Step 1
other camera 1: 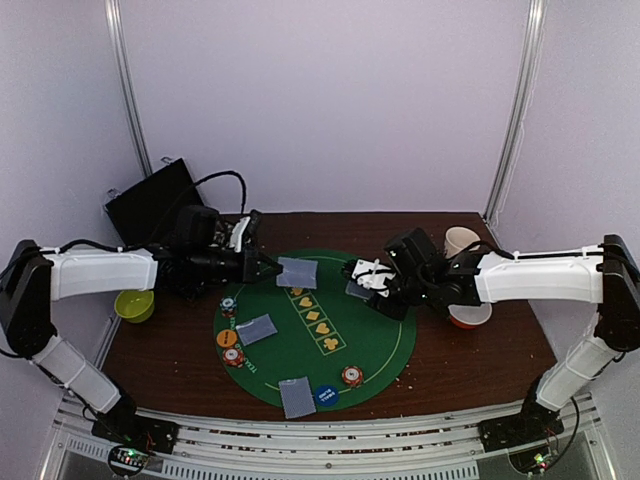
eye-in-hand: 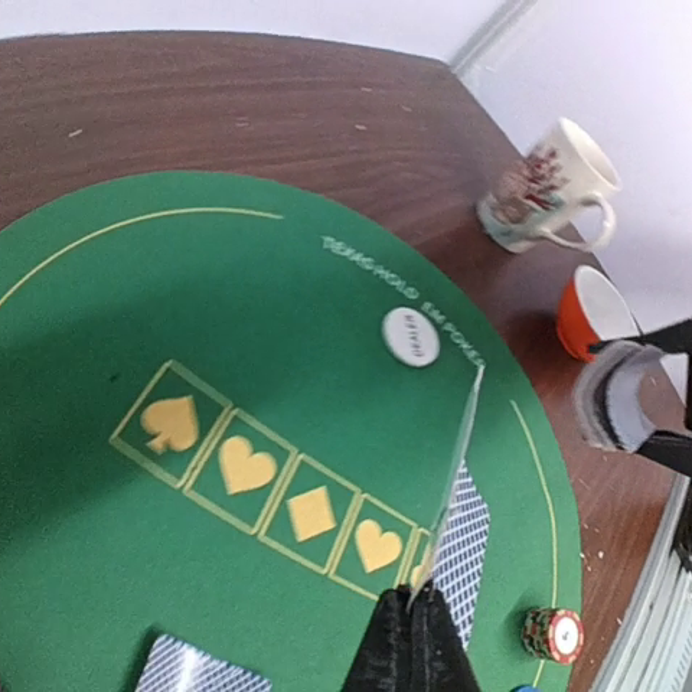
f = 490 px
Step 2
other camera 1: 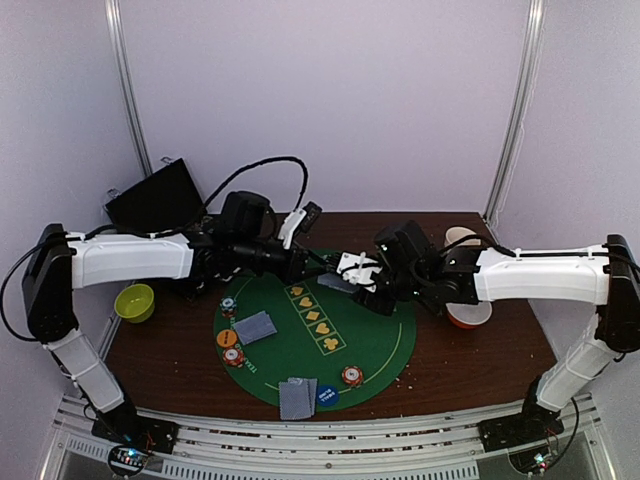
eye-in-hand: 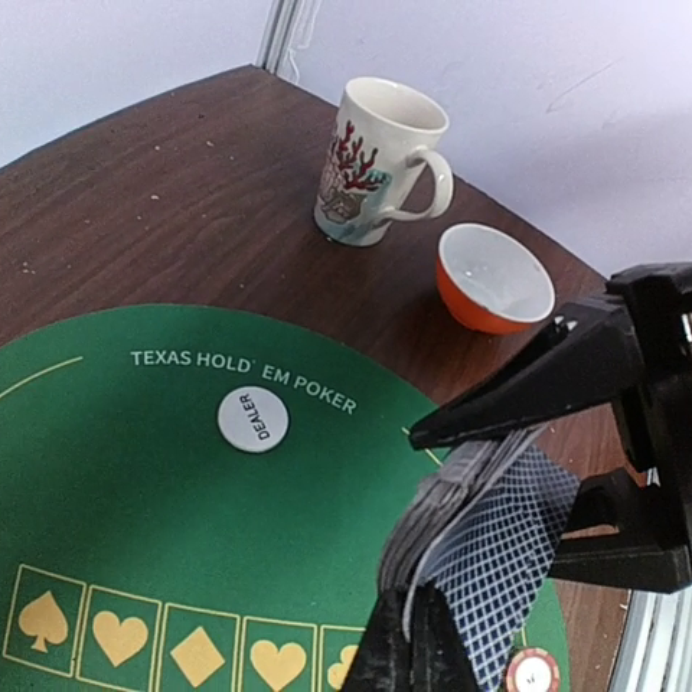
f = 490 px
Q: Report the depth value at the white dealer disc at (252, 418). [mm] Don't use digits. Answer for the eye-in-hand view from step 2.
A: Three hundred eight millimetres
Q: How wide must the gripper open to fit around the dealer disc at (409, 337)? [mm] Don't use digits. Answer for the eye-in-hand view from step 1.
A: Fifty millimetres
